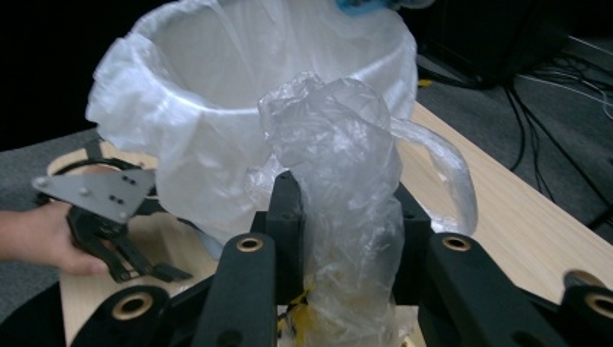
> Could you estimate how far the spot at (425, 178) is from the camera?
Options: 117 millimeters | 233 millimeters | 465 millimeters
465 millimeters
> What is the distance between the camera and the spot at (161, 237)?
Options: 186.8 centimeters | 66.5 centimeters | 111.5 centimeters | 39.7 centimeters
39.7 centimeters
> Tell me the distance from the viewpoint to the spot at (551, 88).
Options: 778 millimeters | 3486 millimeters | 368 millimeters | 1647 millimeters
1647 millimeters
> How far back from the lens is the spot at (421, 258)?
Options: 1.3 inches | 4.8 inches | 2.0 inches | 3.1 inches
3.1 inches
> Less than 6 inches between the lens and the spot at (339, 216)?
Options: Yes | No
Yes
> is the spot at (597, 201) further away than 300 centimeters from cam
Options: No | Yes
No
